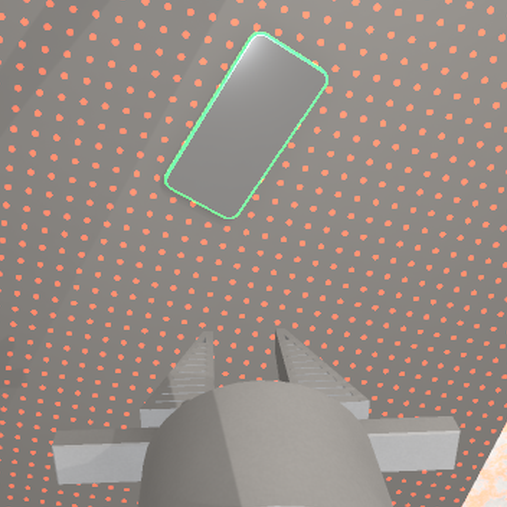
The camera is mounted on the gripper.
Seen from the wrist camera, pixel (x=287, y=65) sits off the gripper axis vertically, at 5.6 centimeters up.
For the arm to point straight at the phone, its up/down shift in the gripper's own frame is 1.0 centimeters up.
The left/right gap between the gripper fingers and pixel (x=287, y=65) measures 4.8 centimeters to the right.
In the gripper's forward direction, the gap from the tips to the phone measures 24.9 centimeters.
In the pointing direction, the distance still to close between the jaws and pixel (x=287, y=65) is 24.8 centimeters.
